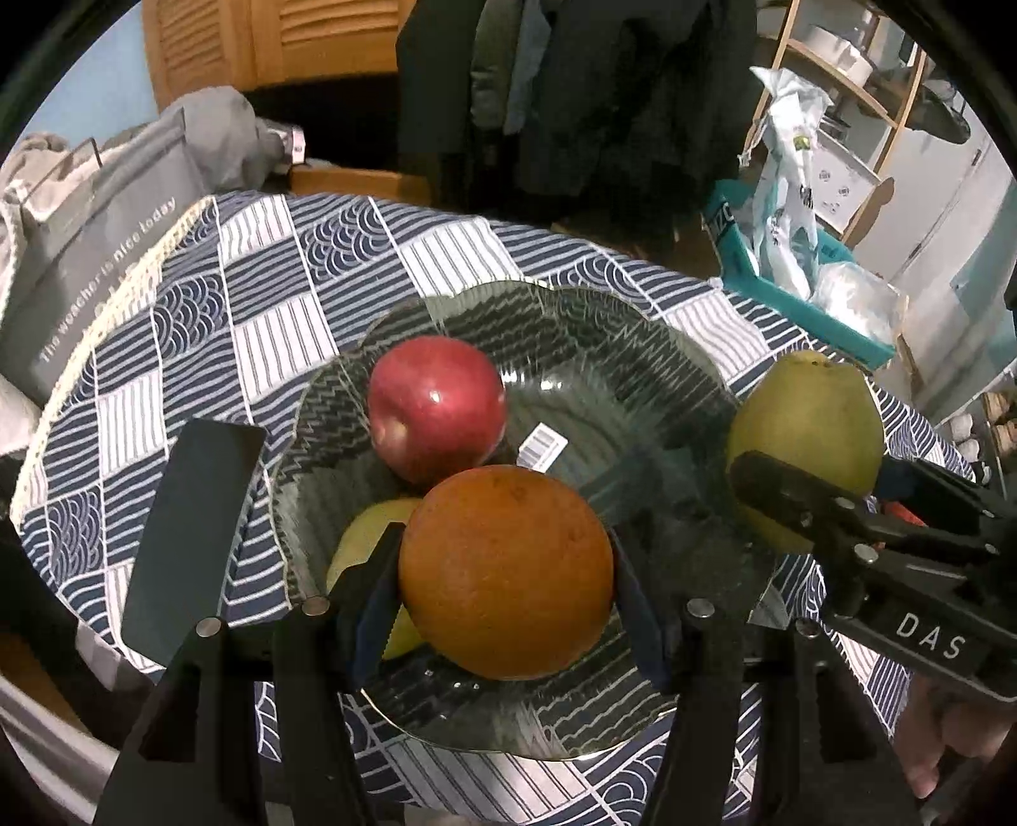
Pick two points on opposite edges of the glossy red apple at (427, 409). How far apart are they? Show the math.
Actual size ~ 6.7 cm
Opposite edges: (371, 436), (500, 376)
Size in the image = sqrt((500 - 371)**2 + (436 - 376)**2) = 142 px
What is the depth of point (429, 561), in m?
0.085
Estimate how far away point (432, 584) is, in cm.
8.4
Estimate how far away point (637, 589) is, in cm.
8.3
